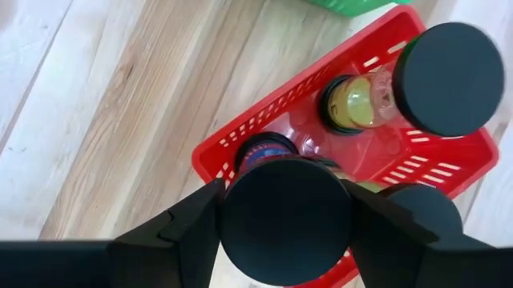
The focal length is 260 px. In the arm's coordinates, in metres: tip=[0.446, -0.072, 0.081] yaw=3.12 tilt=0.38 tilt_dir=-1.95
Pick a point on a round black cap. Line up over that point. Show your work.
Round black cap: pixel (288, 233)
Spot straight below the gripper: (281, 189)
Error right in the image ≈ -0.003 m
Error up in the image ≈ -0.010 m
Image right, in the arm's axes = (cos(yaw), sin(yaw)) = (cos(3.12), sin(3.12)) = (-1.000, 0.022)
Image up, in the arm's axes = (-sin(yaw), cos(yaw)) = (-0.022, -1.000)
Move = error right * image right + error up * image up = -0.003 * (-1.000, 0.022) + (-0.010) * (-0.022, -1.000) = (0.003, 0.010) m
Target = tip + move = (0.446, -0.072) + (0.003, 0.010) = (0.449, -0.062) m
Length of the move = sqrt(0.003^2 + 0.010^2) = 0.010 m
Lined up before moving (within 0.02 m)? 0.010 < 0.02, so yes
